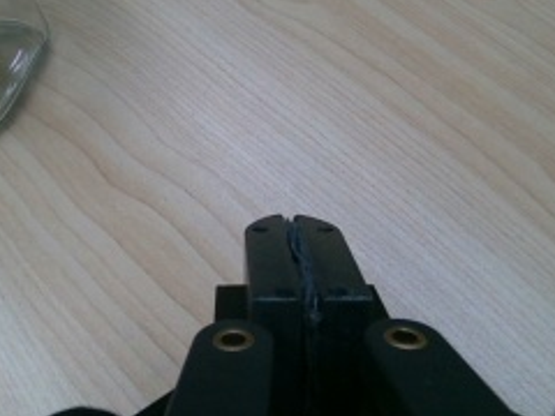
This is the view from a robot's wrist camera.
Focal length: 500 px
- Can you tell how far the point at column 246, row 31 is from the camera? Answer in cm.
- ~23.5 cm
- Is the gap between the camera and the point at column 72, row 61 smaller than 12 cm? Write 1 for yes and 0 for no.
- 0
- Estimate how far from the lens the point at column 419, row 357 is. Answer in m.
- ~0.067 m
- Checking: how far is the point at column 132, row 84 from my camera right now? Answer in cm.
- ~22.1 cm
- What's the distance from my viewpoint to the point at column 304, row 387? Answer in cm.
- ~8.0 cm
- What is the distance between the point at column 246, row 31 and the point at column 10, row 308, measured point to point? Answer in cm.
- ~15.6 cm
